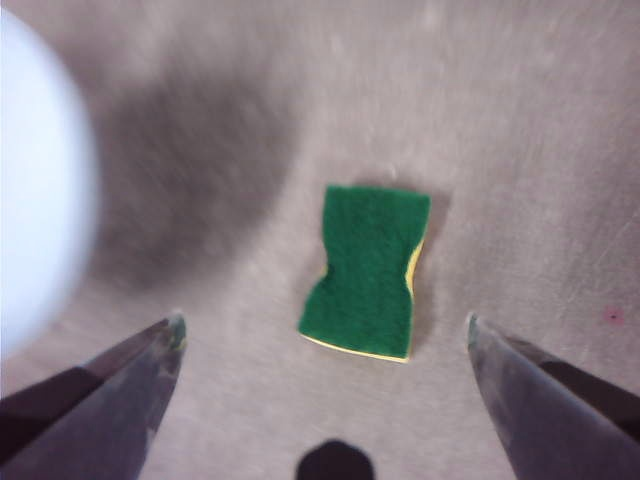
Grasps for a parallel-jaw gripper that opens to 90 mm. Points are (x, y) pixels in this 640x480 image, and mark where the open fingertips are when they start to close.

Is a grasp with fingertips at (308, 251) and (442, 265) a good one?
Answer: Yes

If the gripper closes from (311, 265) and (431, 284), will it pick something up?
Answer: Yes

